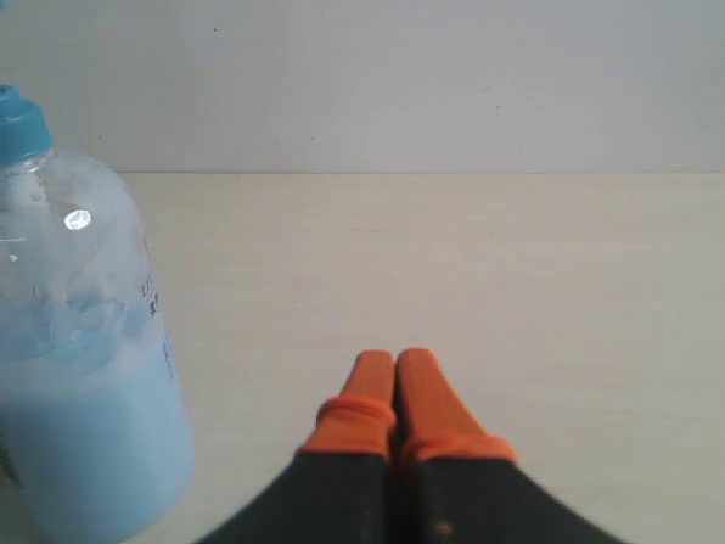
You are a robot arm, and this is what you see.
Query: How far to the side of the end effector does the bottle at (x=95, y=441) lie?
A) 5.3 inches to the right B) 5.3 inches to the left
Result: B)
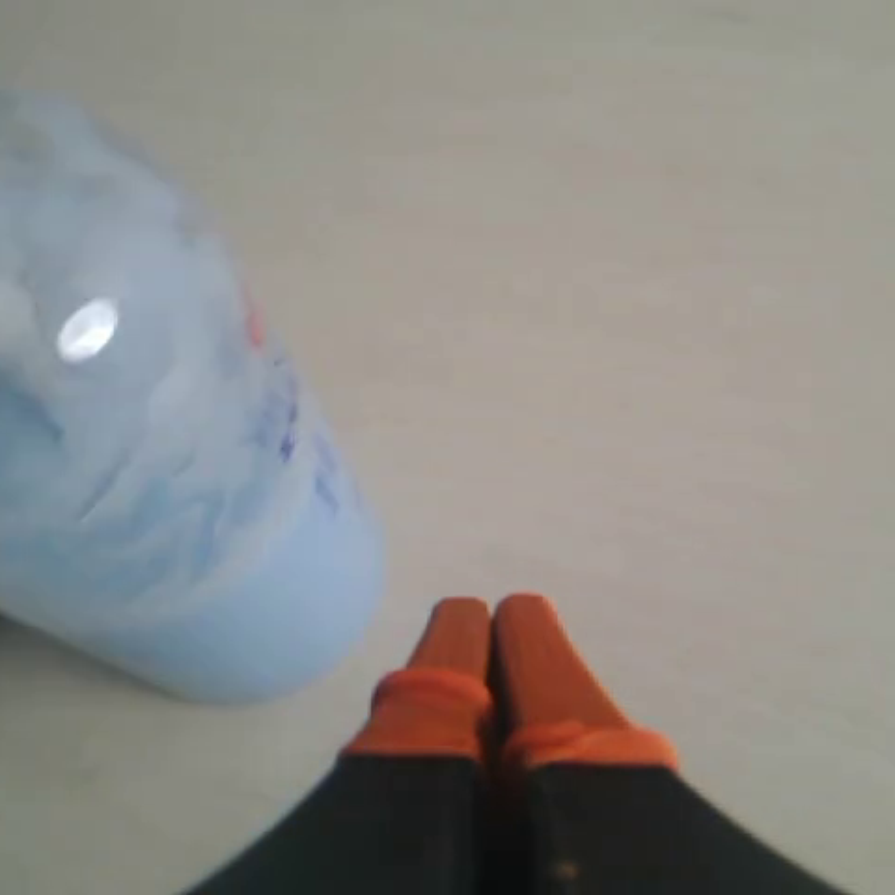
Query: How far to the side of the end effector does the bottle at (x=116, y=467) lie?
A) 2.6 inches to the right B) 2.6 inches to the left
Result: B)
